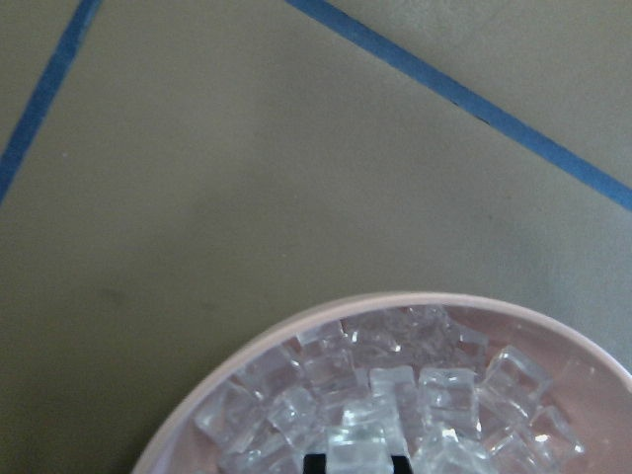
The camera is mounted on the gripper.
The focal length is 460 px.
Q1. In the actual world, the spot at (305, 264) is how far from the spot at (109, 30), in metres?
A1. roughly 0.147 m

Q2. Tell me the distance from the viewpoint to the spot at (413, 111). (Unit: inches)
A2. roughly 9.1 in

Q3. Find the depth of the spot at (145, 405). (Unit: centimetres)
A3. roughly 23.5 cm

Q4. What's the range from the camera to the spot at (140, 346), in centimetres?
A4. roughly 23.2 cm

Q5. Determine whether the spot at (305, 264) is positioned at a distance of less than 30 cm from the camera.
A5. yes

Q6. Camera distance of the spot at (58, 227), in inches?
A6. roughly 8.8 in

